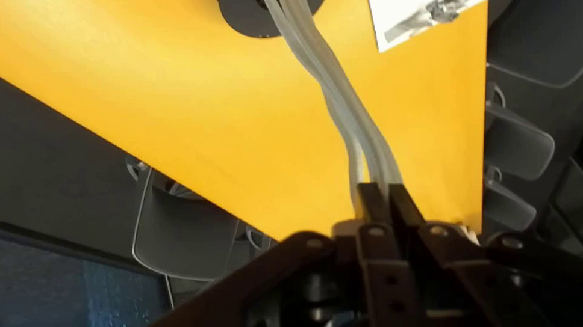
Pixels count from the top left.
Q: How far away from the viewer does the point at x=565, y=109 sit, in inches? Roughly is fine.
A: about 192 in
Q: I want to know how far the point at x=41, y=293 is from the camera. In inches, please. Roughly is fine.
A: about 131 in
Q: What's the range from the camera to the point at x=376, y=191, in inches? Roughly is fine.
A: about 6 in
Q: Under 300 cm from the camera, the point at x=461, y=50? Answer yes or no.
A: yes
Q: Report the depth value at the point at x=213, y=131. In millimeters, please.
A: about 1109 mm
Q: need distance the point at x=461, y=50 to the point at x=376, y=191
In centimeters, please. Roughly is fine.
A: about 120 cm
